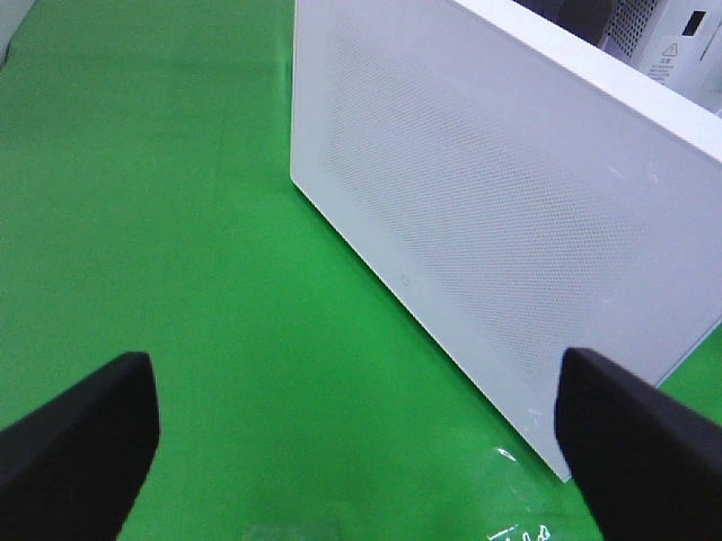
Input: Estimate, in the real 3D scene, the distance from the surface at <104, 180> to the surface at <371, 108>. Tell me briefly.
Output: Estimated: 293 millimeters.
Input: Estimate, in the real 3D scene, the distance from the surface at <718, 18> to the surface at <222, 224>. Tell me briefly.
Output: Estimated: 454 millimeters.
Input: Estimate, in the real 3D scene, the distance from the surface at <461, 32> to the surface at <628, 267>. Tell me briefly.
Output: Estimated: 146 millimeters.
